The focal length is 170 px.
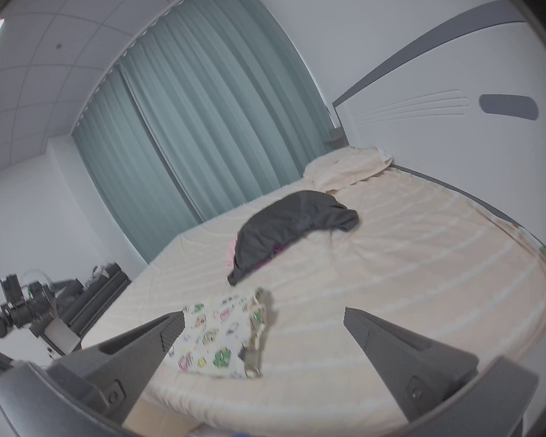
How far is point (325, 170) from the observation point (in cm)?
87.1

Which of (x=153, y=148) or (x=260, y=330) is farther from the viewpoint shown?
(x=153, y=148)

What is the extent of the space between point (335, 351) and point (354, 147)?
126.2 cm

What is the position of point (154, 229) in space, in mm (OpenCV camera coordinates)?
(-1667, 138, 2061)

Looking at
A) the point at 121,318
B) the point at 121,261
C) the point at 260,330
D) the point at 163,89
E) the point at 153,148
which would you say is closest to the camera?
the point at 260,330

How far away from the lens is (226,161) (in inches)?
65.49

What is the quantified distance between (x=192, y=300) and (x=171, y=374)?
0.926ft

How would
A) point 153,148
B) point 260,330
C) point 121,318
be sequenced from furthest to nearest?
1. point 153,148
2. point 121,318
3. point 260,330

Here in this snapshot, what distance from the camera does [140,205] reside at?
6.332ft

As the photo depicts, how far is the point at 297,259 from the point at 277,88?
1.624m

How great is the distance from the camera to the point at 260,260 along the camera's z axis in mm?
555

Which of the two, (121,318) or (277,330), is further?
(121,318)

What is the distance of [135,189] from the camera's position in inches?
72.59

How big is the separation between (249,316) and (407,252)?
0.390 meters

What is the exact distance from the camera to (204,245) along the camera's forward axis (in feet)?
3.384

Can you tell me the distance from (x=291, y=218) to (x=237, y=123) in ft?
4.324

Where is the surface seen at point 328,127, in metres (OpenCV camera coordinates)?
(0.552, -0.896, 1.543)

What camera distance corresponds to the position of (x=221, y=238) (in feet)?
3.271

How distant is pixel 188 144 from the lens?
63.34 inches

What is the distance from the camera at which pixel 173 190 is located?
1.818 m

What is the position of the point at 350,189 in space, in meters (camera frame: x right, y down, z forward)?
(0.367, -0.141, 0.772)

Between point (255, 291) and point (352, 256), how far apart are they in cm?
26.3
